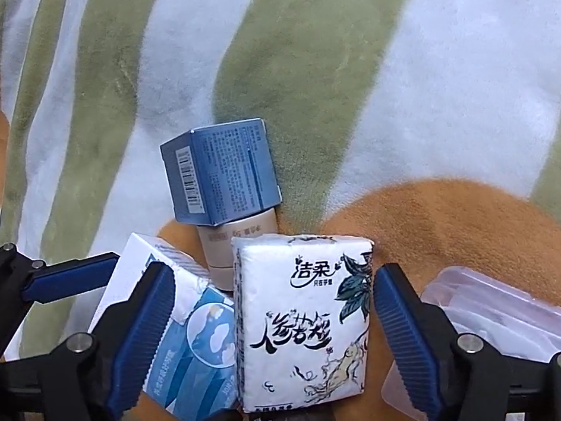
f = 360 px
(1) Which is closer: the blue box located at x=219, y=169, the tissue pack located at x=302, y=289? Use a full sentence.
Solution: Of the blue box located at x=219, y=169 and the tissue pack located at x=302, y=289, the one in front from the camera's view is the tissue pack.
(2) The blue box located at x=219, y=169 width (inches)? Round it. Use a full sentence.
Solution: Width-wise, the blue box located at x=219, y=169 comes in at 2 inches.
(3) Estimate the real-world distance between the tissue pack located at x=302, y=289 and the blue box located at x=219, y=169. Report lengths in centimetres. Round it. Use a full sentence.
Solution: As the crow flies, the tissue pack located at x=302, y=289 to the blue box located at x=219, y=169 is 5 centimetres.
